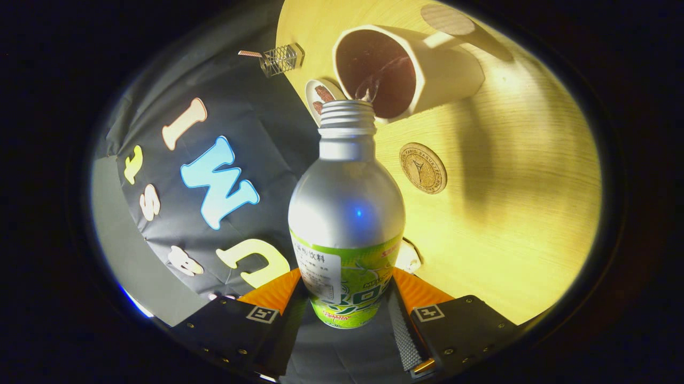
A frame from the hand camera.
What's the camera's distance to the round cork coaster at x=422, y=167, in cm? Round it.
25 cm.
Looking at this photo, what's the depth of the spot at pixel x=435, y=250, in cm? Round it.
37 cm.
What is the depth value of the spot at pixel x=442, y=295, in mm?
83 mm.
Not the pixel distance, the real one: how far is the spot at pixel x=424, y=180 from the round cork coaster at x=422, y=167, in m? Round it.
0.03 m.
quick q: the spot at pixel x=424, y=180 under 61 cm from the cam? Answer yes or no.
Yes.
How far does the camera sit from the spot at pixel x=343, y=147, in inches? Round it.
3 in.
